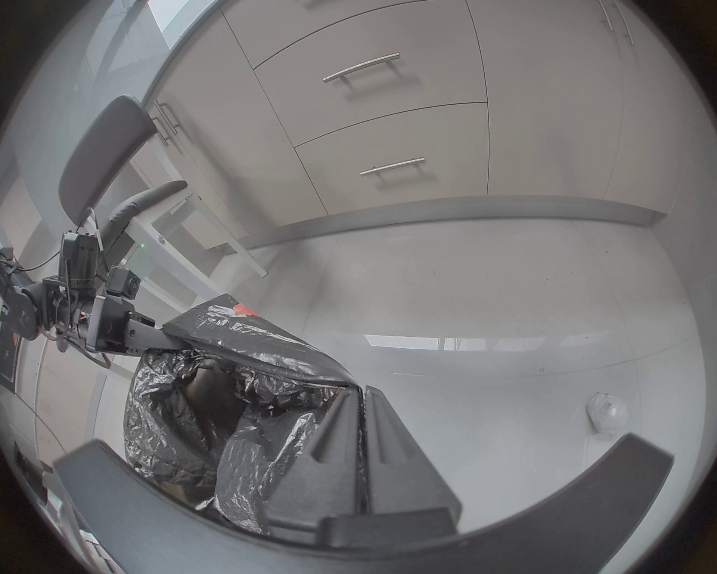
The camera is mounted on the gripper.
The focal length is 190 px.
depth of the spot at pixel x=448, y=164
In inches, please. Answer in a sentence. Measured from the camera, the spot at pixel x=448, y=164 is 14.8in away.
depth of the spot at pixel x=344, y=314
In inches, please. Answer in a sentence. Measured from the camera, the spot at pixel x=344, y=314 is 18.9in away.
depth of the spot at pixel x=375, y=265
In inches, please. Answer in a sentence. Measured from the camera, the spot at pixel x=375, y=265 is 21.4in away.
